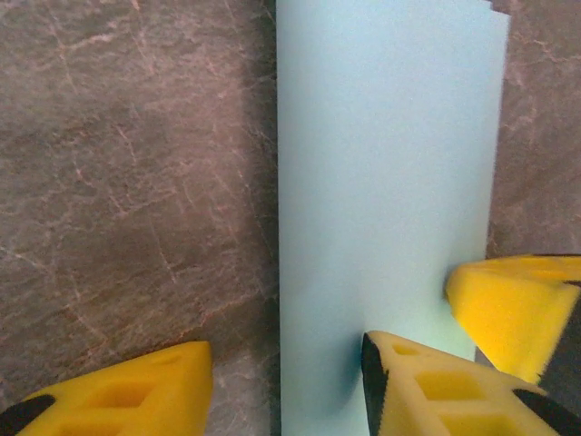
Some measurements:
measured depth of the surface at column 415, row 137 ... 11.2 centimeters.
the surface at column 205, row 103 range from camera ... 8.3 centimeters.
lens-to-surface at column 580, row 305 distance ... 9.4 centimeters.
3D dist the surface at column 415, row 137 to the surface at column 546, row 371 ... 7.6 centimeters.
the surface at column 442, row 37 camera distance ... 11.0 centimeters.
